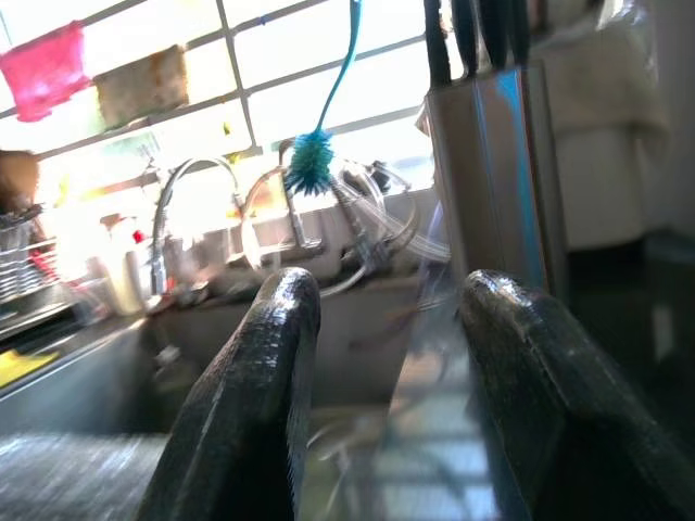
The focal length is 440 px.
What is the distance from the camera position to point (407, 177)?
2.354 ft

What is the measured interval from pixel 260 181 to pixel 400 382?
47.8cm

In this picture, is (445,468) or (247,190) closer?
(445,468)

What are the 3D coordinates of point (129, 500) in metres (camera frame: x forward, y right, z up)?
(0.254, -0.127, -0.145)

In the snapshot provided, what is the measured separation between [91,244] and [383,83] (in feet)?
2.220

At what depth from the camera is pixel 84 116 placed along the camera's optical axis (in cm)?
86.8

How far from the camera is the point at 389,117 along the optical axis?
70.2cm

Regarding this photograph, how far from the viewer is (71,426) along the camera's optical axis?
633mm

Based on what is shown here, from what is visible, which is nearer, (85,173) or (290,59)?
(290,59)

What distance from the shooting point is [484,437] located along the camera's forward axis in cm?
25.9

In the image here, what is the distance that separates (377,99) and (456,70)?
33.6 centimetres

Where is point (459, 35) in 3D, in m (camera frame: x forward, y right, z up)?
(0.399, 0.106, 0.205)

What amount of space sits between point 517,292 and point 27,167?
0.945 metres

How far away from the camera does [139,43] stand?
805 millimetres

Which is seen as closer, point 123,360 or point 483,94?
point 483,94

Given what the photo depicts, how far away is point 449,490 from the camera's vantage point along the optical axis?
0.224 meters

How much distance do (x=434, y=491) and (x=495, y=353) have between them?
0.586 feet

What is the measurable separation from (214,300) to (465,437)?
2.002 ft

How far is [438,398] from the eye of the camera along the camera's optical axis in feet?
1.023

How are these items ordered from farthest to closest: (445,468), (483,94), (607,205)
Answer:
(607,205), (483,94), (445,468)

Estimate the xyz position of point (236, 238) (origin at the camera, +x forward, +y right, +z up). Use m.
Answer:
(0.785, -0.198, 0.032)

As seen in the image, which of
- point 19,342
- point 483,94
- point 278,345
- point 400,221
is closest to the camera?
point 278,345

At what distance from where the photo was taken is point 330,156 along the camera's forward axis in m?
0.550
